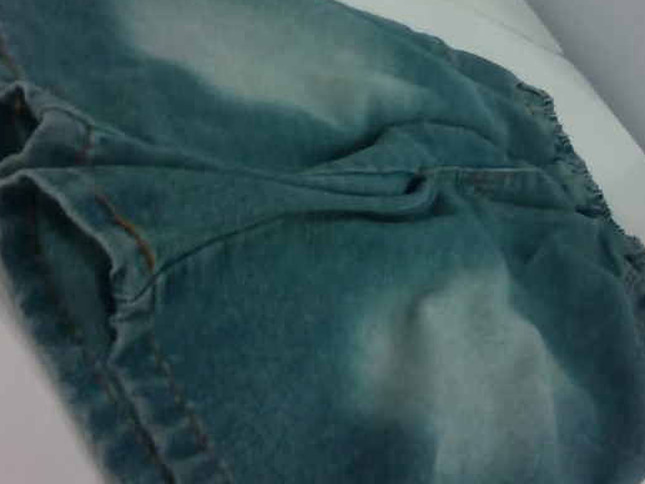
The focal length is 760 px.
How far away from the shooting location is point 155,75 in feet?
1.029

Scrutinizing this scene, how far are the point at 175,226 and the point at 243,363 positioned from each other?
1.98 inches

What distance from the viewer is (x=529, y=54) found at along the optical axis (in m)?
0.846

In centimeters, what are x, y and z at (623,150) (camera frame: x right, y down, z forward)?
(32.9, -10.1, 85.8)

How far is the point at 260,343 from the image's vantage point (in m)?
0.255

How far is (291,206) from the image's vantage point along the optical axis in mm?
277

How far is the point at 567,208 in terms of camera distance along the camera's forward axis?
0.521m

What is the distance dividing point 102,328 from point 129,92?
0.112m

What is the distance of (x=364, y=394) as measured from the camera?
27.8 cm

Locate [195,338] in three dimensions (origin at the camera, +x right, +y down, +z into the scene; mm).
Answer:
(-39, 30, 233)

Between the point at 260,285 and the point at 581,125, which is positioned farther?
the point at 581,125

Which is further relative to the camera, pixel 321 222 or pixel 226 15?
pixel 226 15

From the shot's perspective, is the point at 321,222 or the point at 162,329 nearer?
the point at 162,329

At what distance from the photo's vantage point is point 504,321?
14.53 inches

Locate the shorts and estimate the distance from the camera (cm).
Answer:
(107, 298), 21.9 cm

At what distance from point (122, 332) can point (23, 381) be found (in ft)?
0.101

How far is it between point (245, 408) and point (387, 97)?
23.8 centimetres

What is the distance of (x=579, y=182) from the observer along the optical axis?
22.54 inches
